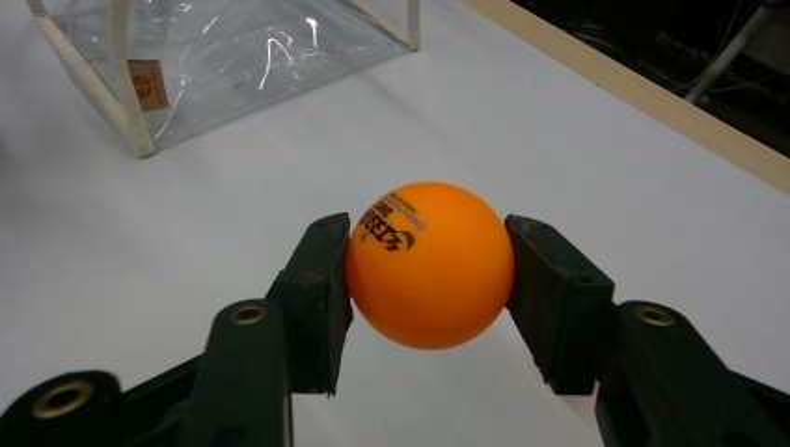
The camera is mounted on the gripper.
So to get the orange ball to the bag at (176, 64), are we moving it closer to the camera or farther from the camera?

farther

is the orange ball down or up from the bag at (176, 64) in the frame

down

Camera-relative depth: does the orange ball move closer or farther to get to the little brown tag?

farther

To bring the orange ball to the little brown tag, should the robot move it toward the left or the right side of the image?

left

To reach the orange ball, which way would the bag at (176, 64) need to slide across the image, right or left?

right

Up or down in the image: which way must the little brown tag move to reach the orange ball?

down

Is the width of the orange ball shorter than 2 inches? Return a boolean.

true

